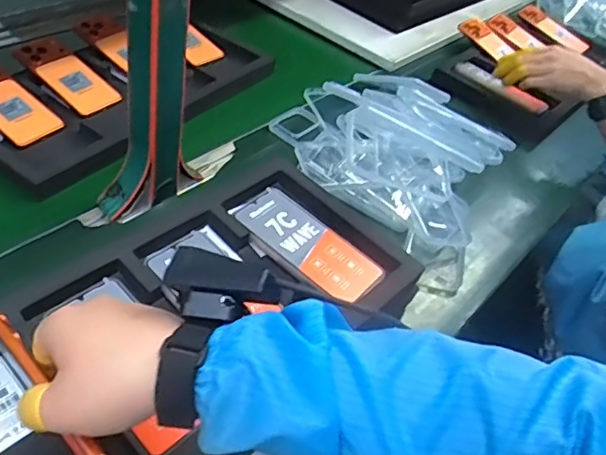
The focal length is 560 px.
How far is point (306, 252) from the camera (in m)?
0.602
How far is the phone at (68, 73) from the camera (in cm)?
82.6
